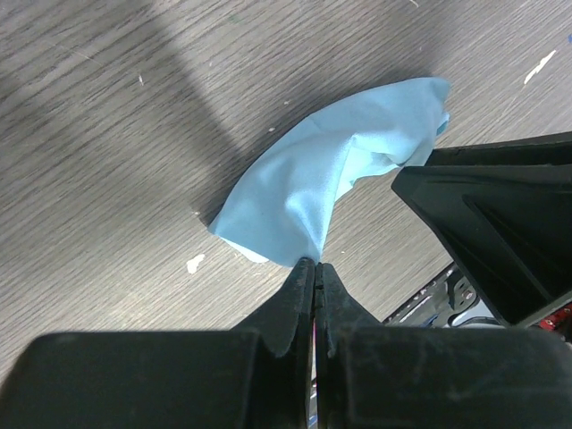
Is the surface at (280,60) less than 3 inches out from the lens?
No.

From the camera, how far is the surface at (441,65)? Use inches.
7.1 inches.

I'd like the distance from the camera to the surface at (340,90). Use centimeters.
15.9 centimeters.

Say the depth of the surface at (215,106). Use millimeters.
136 millimeters.

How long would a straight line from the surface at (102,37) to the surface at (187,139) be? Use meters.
0.040 meters.

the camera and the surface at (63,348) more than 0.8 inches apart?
Yes.

